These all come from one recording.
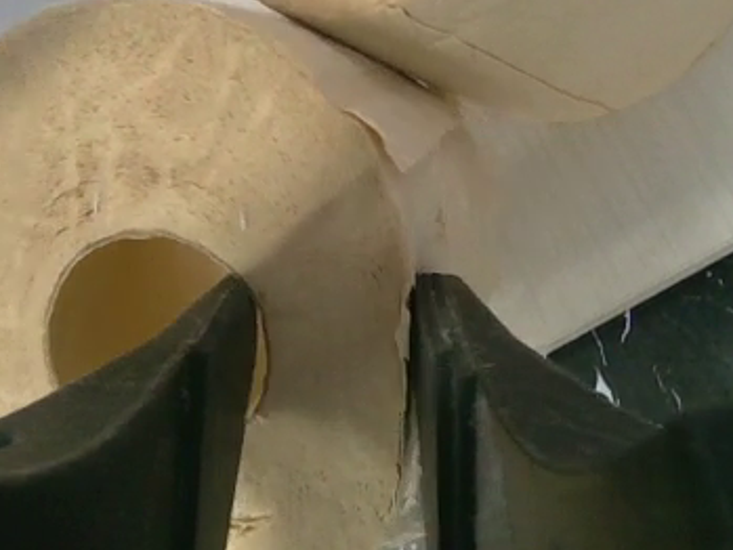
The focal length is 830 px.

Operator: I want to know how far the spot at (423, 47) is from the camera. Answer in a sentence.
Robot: From the viewpoint of this photo, the spot at (423, 47) is 0.164 m away.
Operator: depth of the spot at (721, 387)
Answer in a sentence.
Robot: Measured from the camera, the spot at (721, 387) is 0.271 m away.
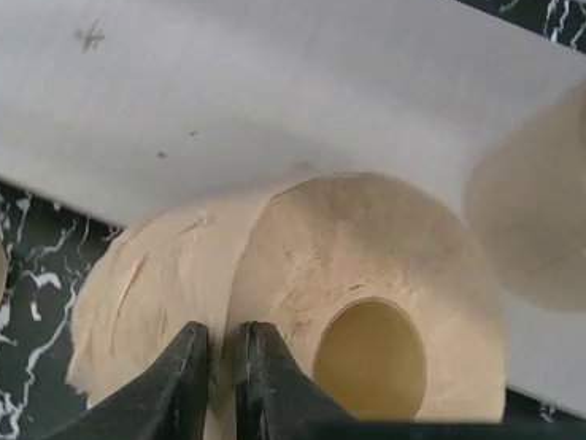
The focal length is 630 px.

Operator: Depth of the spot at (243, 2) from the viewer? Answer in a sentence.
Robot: Measured from the camera, the spot at (243, 2) is 0.360 m away.
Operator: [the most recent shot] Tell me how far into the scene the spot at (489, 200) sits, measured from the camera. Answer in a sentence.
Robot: From the lens, the spot at (489, 200) is about 0.322 m away.
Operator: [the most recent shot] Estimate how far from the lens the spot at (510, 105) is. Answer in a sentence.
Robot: The distance between the lens and the spot at (510, 105) is 0.367 m.
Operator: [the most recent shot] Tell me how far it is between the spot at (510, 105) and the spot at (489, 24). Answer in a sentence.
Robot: The real-world distance between the spot at (510, 105) and the spot at (489, 24) is approximately 0.051 m.
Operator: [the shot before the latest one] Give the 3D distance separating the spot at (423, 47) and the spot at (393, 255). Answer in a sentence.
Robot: Measured in 3D, the distance from the spot at (423, 47) to the spot at (393, 255) is 0.057 m.
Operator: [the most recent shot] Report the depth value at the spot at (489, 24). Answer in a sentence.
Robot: The estimated depth of the spot at (489, 24) from the camera is 0.378 m.
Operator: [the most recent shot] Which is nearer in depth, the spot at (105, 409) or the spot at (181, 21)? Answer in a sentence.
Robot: In the depth comparison of the spot at (105, 409) and the spot at (181, 21), the closer one is the spot at (105, 409).
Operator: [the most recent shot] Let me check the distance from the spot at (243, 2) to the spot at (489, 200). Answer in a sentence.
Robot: The spot at (243, 2) and the spot at (489, 200) sit about 0.175 m from each other.
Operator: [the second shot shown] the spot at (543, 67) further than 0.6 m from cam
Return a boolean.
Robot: false
